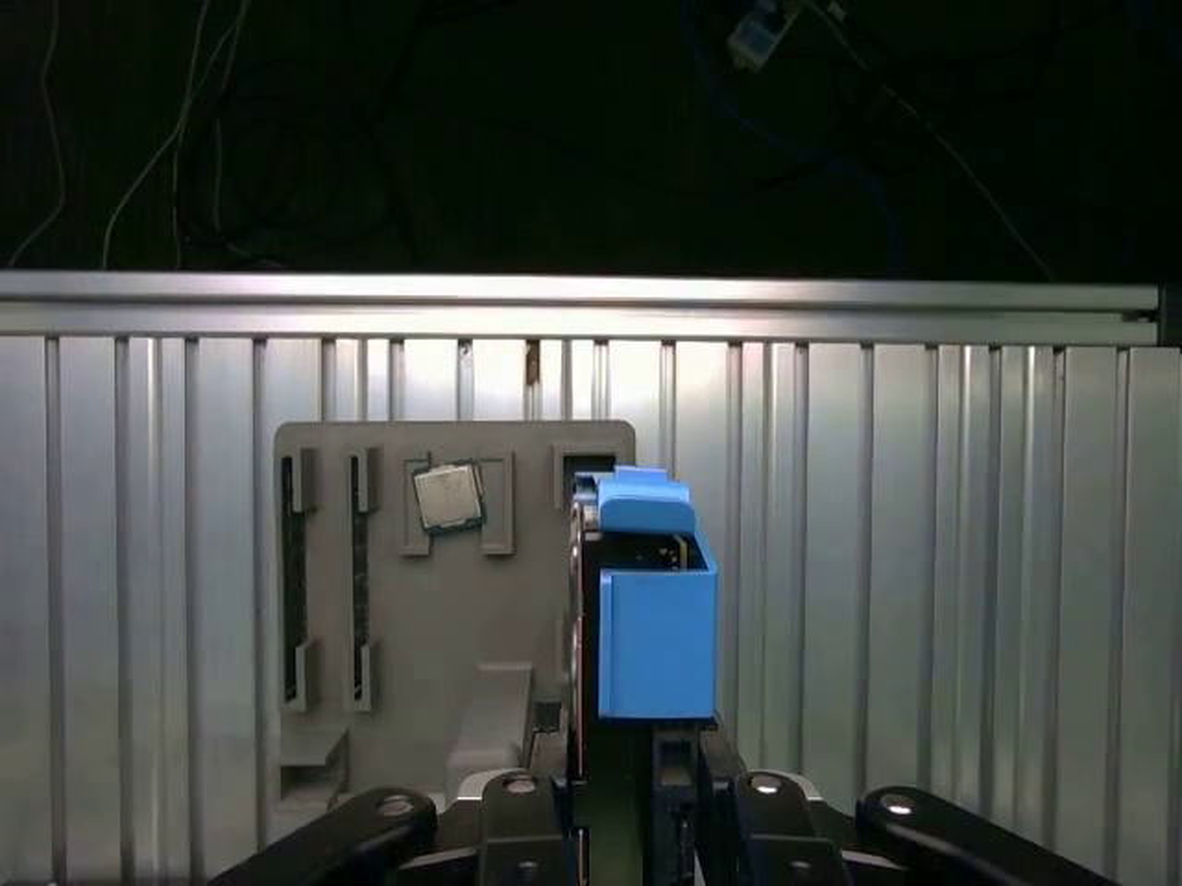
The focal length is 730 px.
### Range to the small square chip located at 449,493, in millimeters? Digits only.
410

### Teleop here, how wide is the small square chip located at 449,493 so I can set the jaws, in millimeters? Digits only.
35

